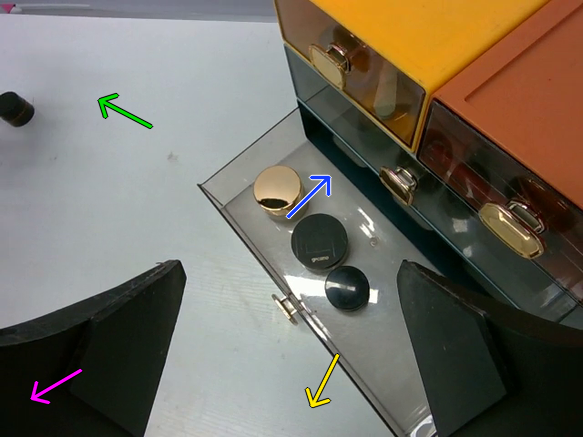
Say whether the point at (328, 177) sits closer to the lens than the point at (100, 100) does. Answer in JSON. {"estimate": true}
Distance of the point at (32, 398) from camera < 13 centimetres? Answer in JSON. {"estimate": true}
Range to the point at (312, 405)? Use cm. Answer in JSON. {"estimate_cm": 36}
